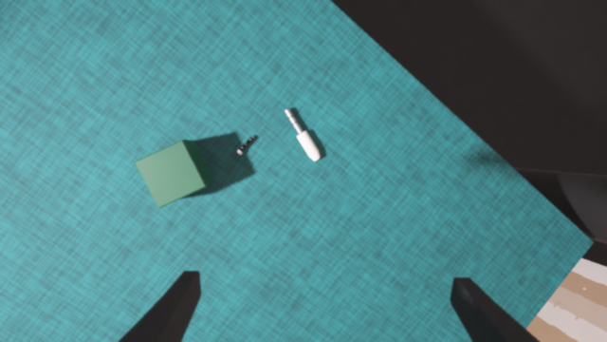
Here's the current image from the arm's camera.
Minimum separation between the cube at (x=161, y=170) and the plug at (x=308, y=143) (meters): 0.099 m
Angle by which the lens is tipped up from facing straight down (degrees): 8°
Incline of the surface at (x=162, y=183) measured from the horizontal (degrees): 0°
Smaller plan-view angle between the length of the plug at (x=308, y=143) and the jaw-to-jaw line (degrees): 56°
